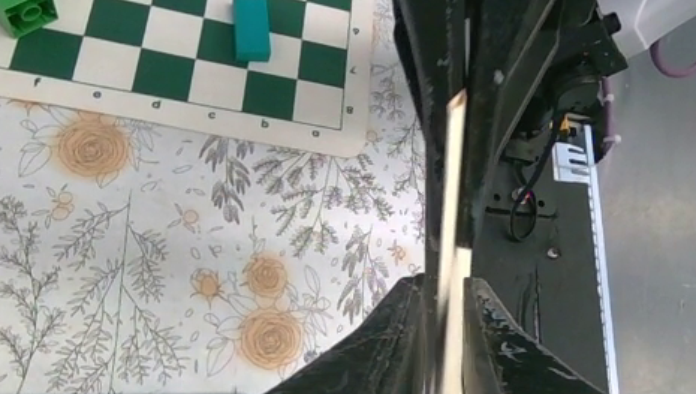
In this image, which is closer: pixel (663,113) or pixel (370,125)? Return JSON.
=> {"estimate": "pixel (370,125)"}
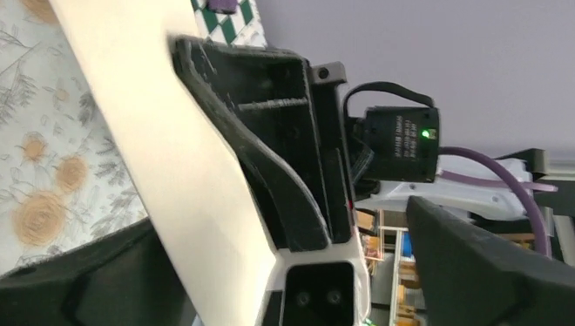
In this image, which is closer: pixel (502,315) or pixel (82,112)? Return JSON.
=> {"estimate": "pixel (502,315)"}
